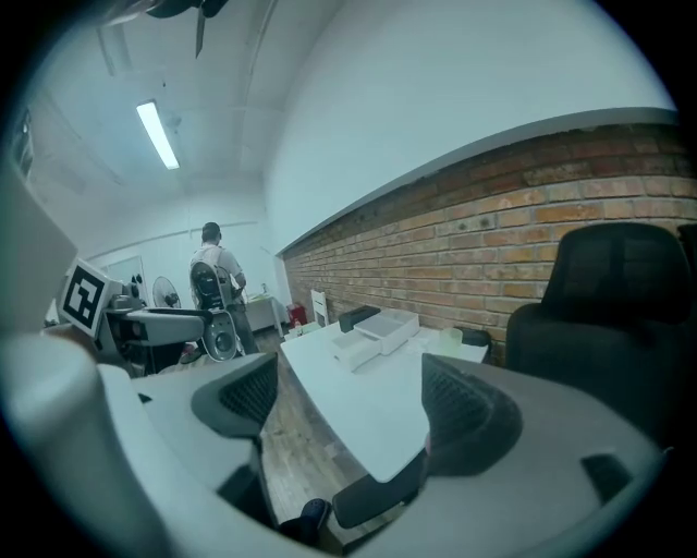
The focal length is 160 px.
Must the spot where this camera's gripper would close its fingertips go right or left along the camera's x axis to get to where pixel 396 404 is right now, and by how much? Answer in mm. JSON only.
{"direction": "right", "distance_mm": 136}

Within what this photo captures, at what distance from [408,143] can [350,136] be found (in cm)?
38.1

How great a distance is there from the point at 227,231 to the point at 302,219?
81.99 inches

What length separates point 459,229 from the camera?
1.778 feet

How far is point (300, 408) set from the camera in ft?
3.75

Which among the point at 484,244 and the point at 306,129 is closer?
the point at 484,244

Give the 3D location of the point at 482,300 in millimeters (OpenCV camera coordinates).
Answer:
(503, 88, 512)

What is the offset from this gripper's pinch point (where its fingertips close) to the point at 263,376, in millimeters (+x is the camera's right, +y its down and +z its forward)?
(-35, -4, -38)

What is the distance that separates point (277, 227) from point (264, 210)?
926 millimetres

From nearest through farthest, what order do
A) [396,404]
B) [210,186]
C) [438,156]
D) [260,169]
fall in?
[396,404], [438,156], [210,186], [260,169]

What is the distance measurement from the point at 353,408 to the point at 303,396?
1235 mm

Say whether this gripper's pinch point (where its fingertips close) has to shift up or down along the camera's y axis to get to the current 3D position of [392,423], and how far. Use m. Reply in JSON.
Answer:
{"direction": "down", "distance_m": 0.301}

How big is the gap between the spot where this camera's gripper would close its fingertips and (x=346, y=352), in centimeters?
62.9

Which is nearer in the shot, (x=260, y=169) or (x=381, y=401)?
(x=381, y=401)

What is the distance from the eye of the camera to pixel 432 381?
6.8 cm

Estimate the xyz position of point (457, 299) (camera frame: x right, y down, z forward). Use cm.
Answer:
(44.6, 9.2, 59.5)

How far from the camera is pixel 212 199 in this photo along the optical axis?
2306mm

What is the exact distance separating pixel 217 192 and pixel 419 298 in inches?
140.27

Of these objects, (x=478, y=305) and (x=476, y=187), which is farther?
(x=478, y=305)

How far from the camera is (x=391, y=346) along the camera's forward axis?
0.61m

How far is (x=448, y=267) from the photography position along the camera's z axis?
0.61 m

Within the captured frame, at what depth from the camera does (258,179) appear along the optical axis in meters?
2.68

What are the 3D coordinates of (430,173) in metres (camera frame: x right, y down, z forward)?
(0.337, -0.422, 0.569)

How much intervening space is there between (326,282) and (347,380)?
1148 millimetres

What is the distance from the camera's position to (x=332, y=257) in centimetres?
137.4

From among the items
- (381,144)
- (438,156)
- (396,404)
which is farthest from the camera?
(381,144)

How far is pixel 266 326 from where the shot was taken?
9.126 feet
